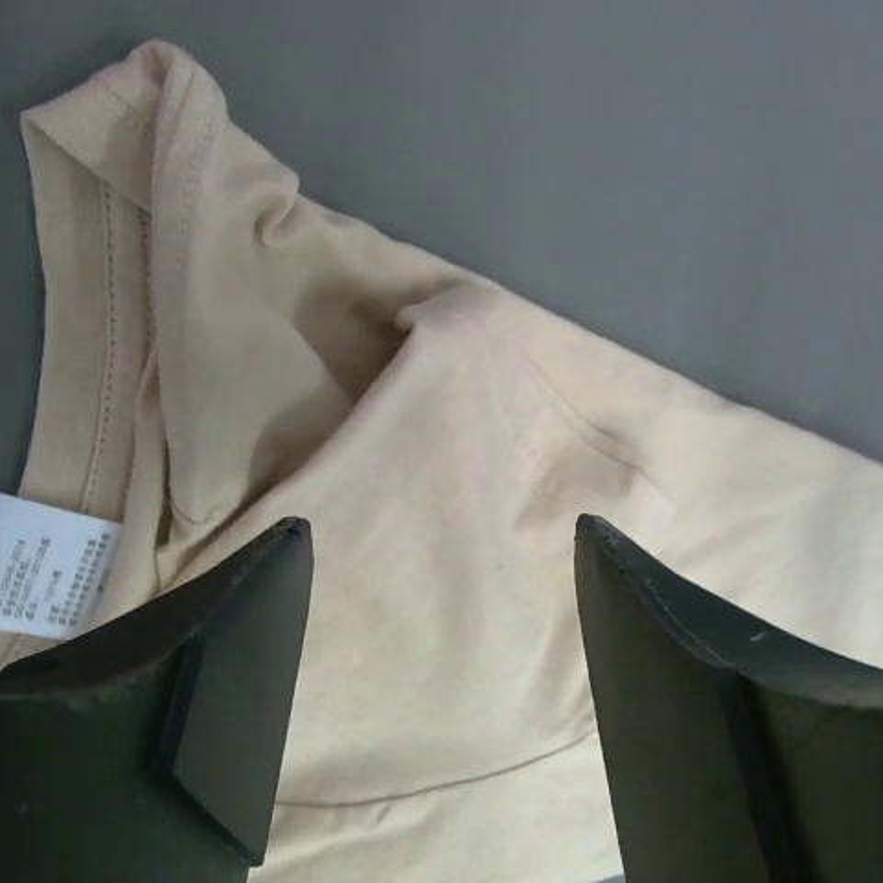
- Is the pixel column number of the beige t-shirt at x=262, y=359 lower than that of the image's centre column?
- yes
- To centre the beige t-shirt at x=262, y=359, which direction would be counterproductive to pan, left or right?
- right
